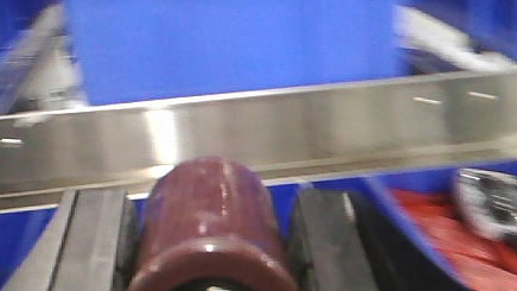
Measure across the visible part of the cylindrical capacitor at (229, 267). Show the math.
True span ≈ 2.4 cm
Edges: (135, 267), (286, 267)
Span in pixels = 286 − 135 = 151 px
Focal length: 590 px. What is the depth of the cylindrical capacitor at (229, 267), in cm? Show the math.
Distance from the camera = focal length × true span ÷ span in pixels = 590 × 2.4 ÷ 151 = 9.4 cm
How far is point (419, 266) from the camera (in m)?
0.085
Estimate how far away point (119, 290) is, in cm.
9.0
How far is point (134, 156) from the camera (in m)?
0.587
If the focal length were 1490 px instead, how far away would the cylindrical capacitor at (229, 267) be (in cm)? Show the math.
Distance from the camera = focal length × true span ÷ span in pixels = 1490 × 2.4 ÷ 151 = 23.7 cm
